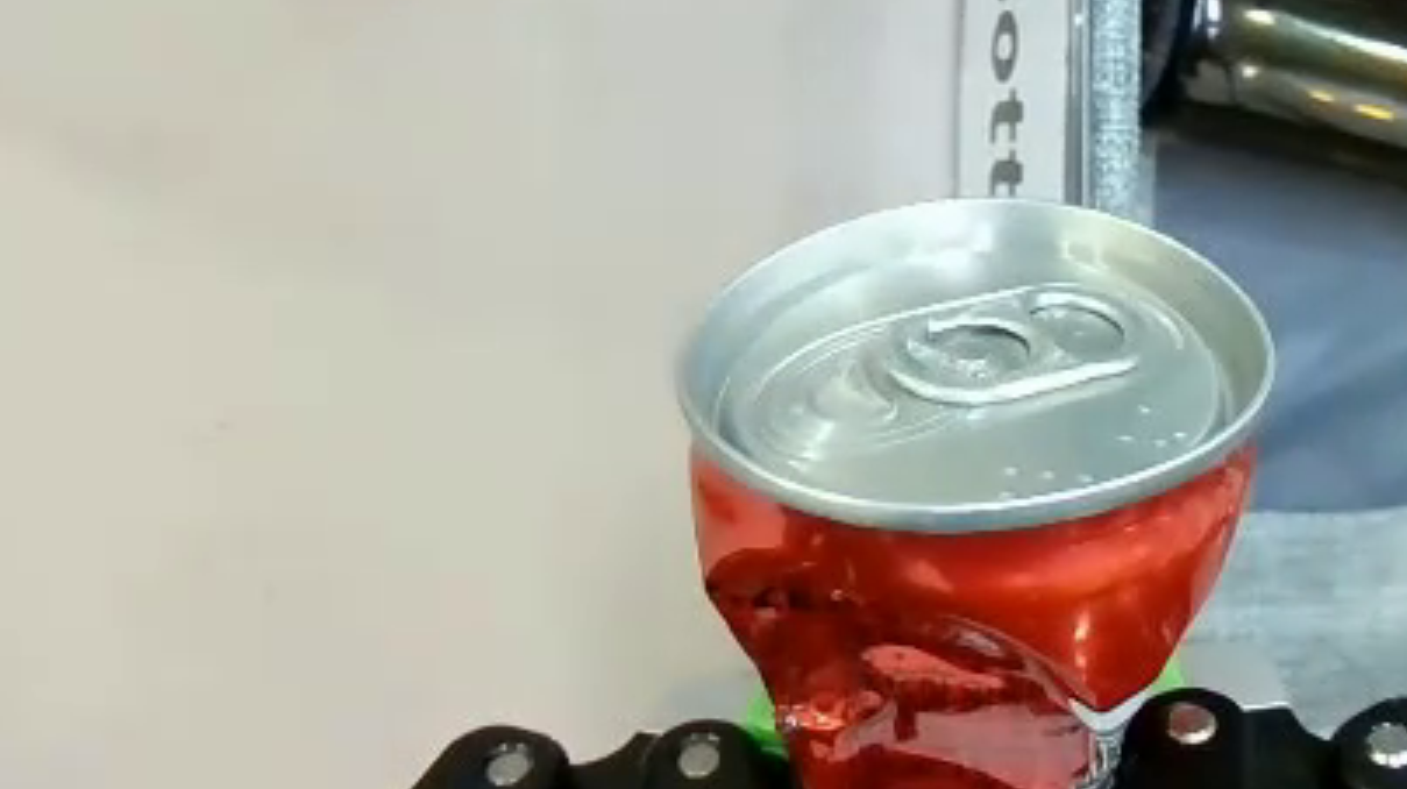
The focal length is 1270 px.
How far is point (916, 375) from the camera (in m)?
0.120
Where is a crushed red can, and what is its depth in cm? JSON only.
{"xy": [972, 413], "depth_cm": 11.5}
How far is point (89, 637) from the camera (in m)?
0.357
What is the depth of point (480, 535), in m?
0.350
